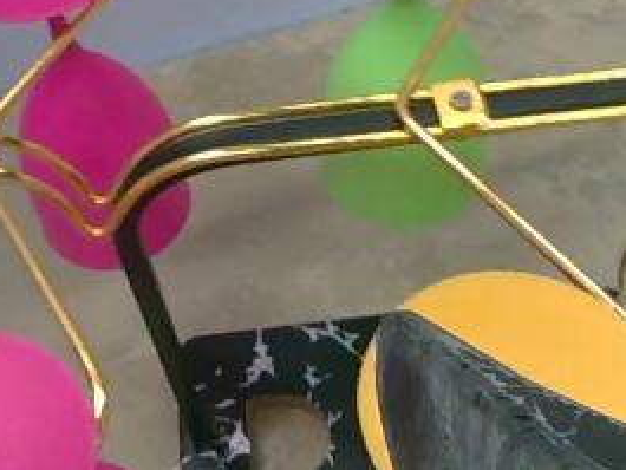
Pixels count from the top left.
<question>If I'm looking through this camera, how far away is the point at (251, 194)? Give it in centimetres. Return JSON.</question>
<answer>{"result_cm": 64.4}</answer>
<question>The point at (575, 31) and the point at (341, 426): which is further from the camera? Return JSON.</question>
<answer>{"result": "point at (575, 31)"}</answer>
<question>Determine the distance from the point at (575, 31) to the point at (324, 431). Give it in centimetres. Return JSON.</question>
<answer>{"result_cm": 36.0}</answer>
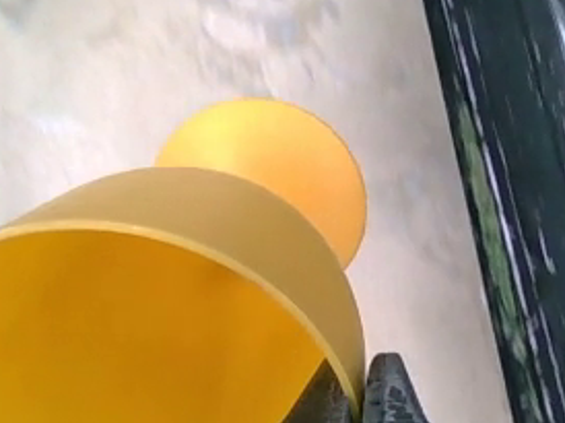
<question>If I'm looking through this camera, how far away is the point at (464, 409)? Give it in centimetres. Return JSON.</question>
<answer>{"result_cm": 41.9}</answer>
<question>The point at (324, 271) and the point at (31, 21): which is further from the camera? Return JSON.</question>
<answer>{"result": "point at (31, 21)"}</answer>
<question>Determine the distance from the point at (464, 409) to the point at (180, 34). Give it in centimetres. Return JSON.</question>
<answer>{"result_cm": 28.0}</answer>
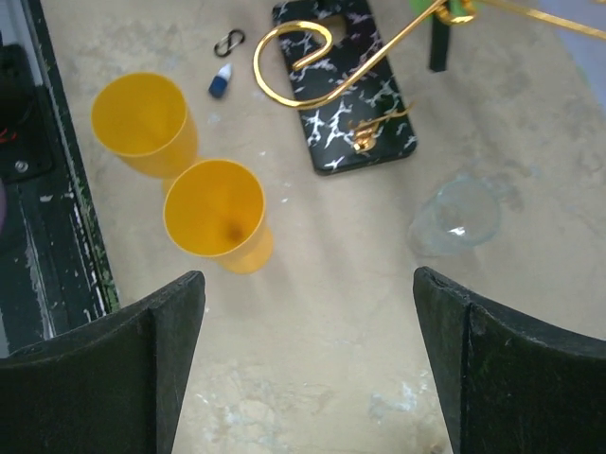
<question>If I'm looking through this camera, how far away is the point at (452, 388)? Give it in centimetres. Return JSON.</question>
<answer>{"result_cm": 10.9}</answer>
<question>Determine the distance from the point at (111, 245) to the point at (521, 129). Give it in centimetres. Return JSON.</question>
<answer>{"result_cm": 56.9}</answer>
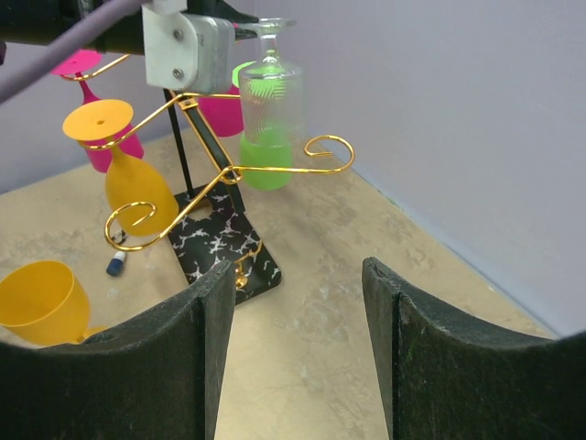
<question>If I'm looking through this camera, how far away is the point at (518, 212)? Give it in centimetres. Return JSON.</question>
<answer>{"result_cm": 54.5}</answer>
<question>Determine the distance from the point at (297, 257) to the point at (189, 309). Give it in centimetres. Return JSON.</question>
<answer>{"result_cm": 54.4}</answer>
